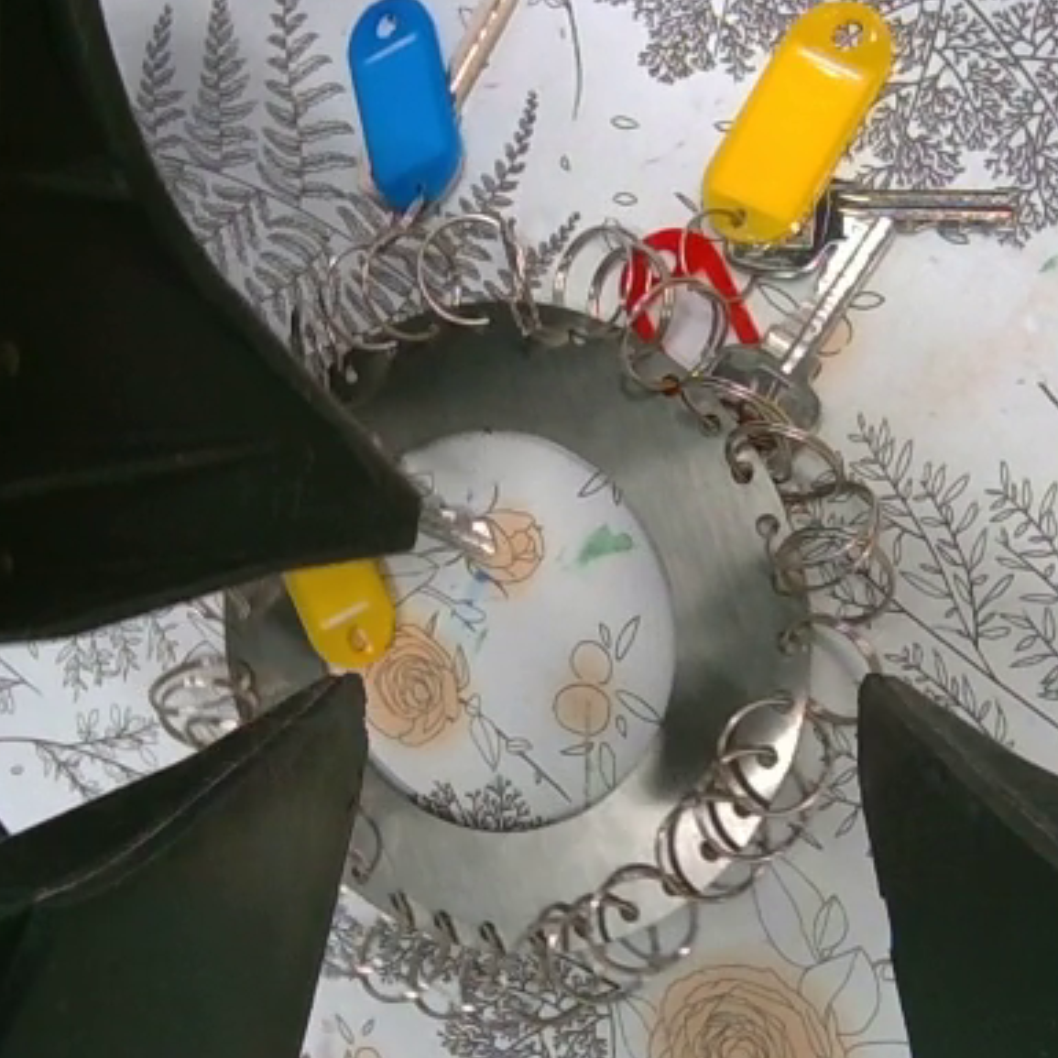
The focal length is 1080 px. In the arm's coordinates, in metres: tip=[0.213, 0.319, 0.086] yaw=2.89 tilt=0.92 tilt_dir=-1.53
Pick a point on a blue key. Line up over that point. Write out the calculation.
Blue key: pixel (405, 100)
Where the gripper would land: (738, 659)
Error right in the picture ≈ -0.070 m
Error up in the picture ≈ 0.118 m
Picture right, in the arm's axes = (cos(yaw), sin(yaw)) = (cos(2.89), sin(2.89)) = (-0.969, 0.249)
Picture up, in the arm's axes = (-sin(yaw), cos(yaw)) = (-0.249, -0.969)
Move = error right × picture right + error up × picture up = -0.070 × (-0.969, 0.249) + 0.118 × (-0.249, -0.969) = (0.038, -0.132) m
New position = tip + move = (0.213, 0.319) + (0.038, -0.132) = (0.251, 0.187) m
Length of the move = √(0.038² + (-0.132)²) = 0.137 m
Already lined up (within 0.02 m)? 0.137 ≥ 0.02, so no
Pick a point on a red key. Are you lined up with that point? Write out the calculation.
Red key: pixel (691, 251)
Where the gripper would land: (738, 659)
Error right in the picture ≈ -0.009 m
Error up in the picture ≈ 0.081 m
Picture right, in the arm's axes = (cos(yaw), sin(yaw)) = (cos(2.89), sin(2.89)) = (-0.969, 0.249)
Picture up, in the arm's axes = (-sin(yaw), cos(yaw)) = (-0.249, -0.969)
Move = error right × picture right + error up × picture up = -0.009 × (-0.969, 0.249) + 0.081 × (-0.249, -0.969) = (-0.011, -0.081) m
New position = tip + move = (0.213, 0.319) + (-0.011, -0.081) = (0.202, 0.238) m
Length of the move = √((-0.011)² + (-0.081)²) = 0.082 m
Lined up (within 0.02 m)? 0.082 ≥ 0.02, so no
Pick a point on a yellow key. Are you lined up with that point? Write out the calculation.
Yellow key: pixel (809, 105)
Where the gripper would land: (738, 659)
Error right in the picture ≈ 0.016 m
Error up in the picture ≈ 0.105 m
Picture right, in the arm's axes = (cos(yaw), sin(yaw)) = (cos(2.89), sin(2.89)) = (-0.969, 0.249)
Picture up, in the arm's axes = (-sin(yaw), cos(yaw)) = (-0.249, -0.969)
Move = error right × picture right + error up × picture up = 0.016 × (-0.969, 0.249) + 0.105 × (-0.249, -0.969) = (-0.042, -0.098) m
New position = tip + move = (0.213, 0.319) + (-0.042, -0.098) = (0.171, 0.221) m
Length of the move = √((-0.042)² + (-0.098)²) = 0.107 m
Lined up (within 0.02 m)? 0.107 ≥ 0.02, so no
